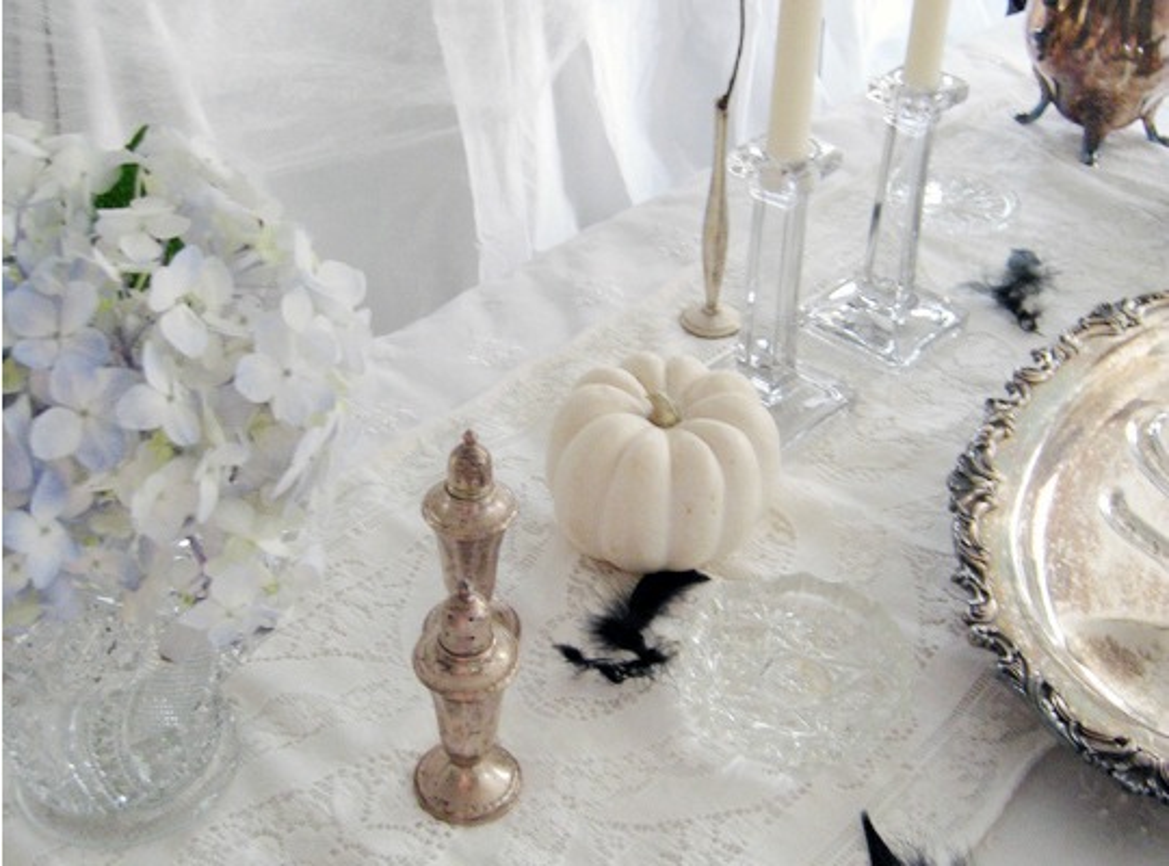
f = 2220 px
<question>What depth would a depth sensor at the camera report for the glass candlestick @ (782, 289)?
[A] 113.0 cm [B] 228.1 cm [C] 79.5 cm [D] 160.5 cm</question>
<answer>A</answer>
<question>what depth is the white pumpkin @ (661, 464) at
[A] 154.5 cm [B] 238.8 cm [C] 100.0 cm</question>
<answer>C</answer>
<question>What depth does the camera see the glass coaster @ (791, 672) at?
[A] 373.9 cm [B] 191.3 cm [C] 731.0 cm [D] 97.8 cm</question>
<answer>D</answer>
<question>does the black feather @ (633, 626) sit further than 70 cm away from the lens
[A] Yes [B] No</question>
<answer>A</answer>
